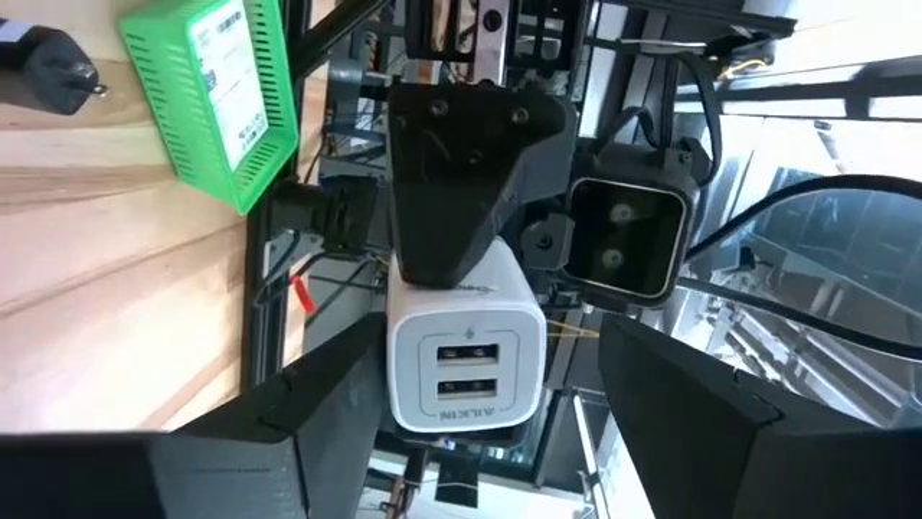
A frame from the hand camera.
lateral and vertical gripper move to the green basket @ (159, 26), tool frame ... 19.1cm left, then 8.6cm up.
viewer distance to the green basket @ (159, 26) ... 28.0cm.
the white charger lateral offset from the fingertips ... 0.9cm left.
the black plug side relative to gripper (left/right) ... Left.
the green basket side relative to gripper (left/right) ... Left.
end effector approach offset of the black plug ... 13.2cm.
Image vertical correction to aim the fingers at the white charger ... Up.
